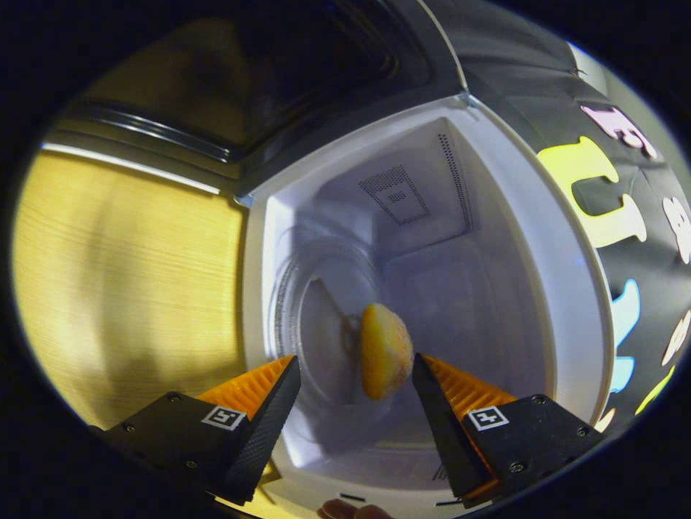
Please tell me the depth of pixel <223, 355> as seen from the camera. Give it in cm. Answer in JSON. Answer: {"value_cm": 15.1}
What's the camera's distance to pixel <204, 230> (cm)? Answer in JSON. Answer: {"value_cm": 17.1}
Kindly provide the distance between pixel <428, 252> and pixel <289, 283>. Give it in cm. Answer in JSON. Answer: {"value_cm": 23.1}
